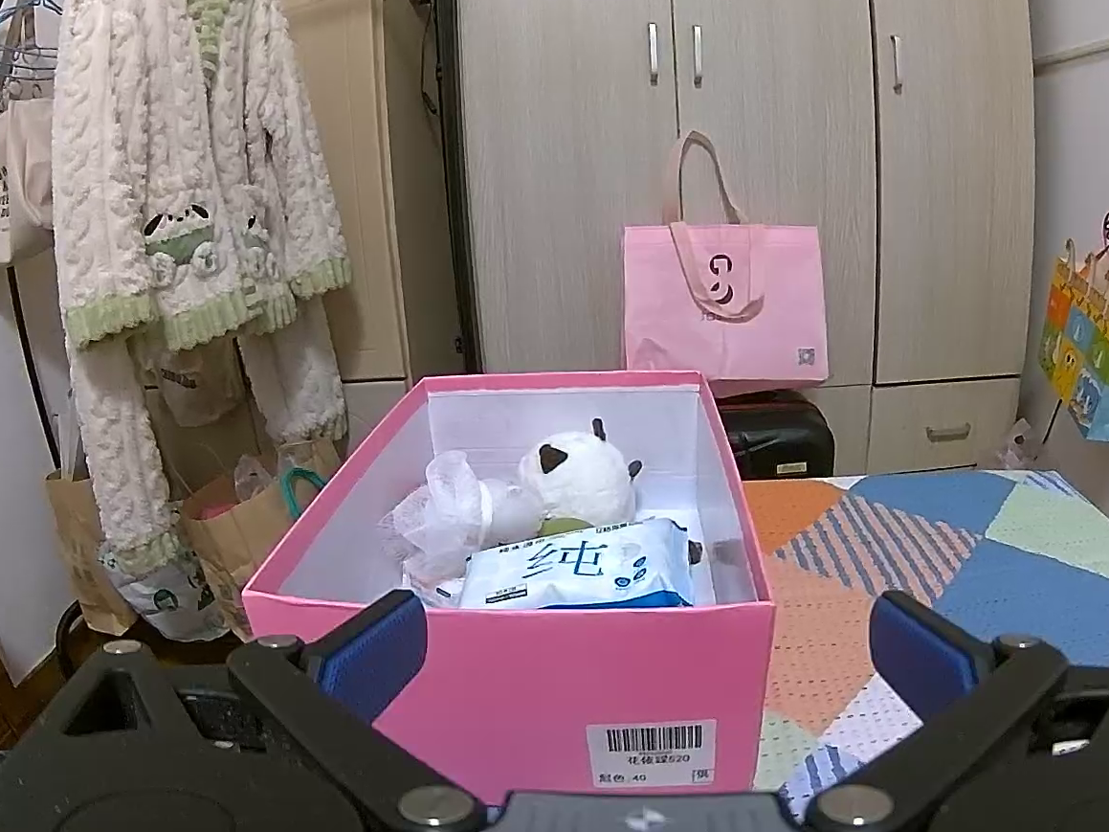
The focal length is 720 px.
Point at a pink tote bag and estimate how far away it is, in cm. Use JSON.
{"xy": [725, 304], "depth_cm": 107.7}
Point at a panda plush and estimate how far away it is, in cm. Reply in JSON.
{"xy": [582, 477], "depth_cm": 46.1}
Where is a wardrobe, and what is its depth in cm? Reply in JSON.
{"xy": [821, 6], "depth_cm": 102.4}
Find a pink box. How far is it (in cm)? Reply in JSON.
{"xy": [518, 698], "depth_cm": 25.1}
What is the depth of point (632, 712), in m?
0.253
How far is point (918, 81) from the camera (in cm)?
107.9
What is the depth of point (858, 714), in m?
0.325
